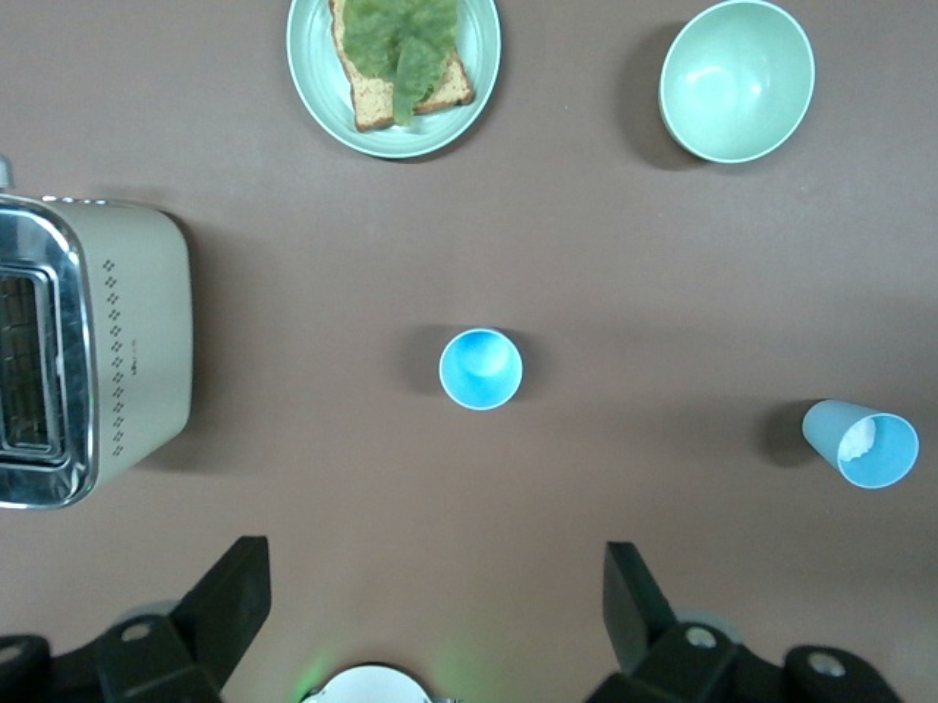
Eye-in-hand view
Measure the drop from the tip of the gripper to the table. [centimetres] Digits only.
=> 45
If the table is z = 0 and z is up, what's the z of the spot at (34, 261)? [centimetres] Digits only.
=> 18
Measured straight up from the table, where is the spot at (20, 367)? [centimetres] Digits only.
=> 16
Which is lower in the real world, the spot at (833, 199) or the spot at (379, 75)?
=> spot at (833, 199)
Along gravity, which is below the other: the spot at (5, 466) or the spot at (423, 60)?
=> spot at (423, 60)
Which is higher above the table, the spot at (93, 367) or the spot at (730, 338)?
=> spot at (93, 367)
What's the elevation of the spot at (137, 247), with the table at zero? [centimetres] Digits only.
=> 10
